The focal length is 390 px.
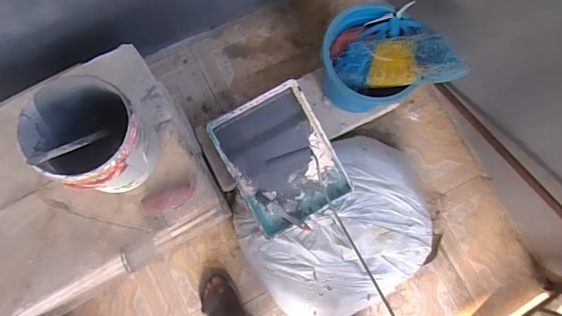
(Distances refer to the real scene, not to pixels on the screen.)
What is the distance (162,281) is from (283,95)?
65.5 centimetres

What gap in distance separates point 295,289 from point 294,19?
0.874 metres

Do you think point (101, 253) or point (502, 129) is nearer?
point (101, 253)

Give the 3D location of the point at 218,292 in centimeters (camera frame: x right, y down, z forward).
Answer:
(-17.7, 38.0, 110.9)

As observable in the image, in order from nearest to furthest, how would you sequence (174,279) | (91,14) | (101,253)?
(101,253), (91,14), (174,279)

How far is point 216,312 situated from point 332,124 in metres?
0.629

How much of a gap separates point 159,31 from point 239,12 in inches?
10.93

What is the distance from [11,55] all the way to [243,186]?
28.14 inches

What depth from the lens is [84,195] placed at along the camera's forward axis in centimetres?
80.6

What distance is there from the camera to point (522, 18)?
2.952 feet

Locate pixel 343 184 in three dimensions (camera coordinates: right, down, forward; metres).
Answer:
(0.174, 0.073, 1.095)

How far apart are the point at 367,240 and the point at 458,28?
0.642m

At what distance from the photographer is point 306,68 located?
130.8 cm

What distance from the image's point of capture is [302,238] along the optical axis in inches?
42.71

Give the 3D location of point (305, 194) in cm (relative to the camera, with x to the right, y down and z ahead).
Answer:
(6.9, 10.1, 110.9)

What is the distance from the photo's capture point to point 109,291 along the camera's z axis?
1166 millimetres

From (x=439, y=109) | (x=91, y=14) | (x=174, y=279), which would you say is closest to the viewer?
(x=91, y=14)

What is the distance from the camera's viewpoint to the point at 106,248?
30.95 inches

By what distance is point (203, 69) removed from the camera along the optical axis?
4.279ft

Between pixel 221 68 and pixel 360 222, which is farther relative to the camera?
pixel 221 68

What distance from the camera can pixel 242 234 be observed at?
44.91 inches

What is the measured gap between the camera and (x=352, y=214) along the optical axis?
43.30 inches
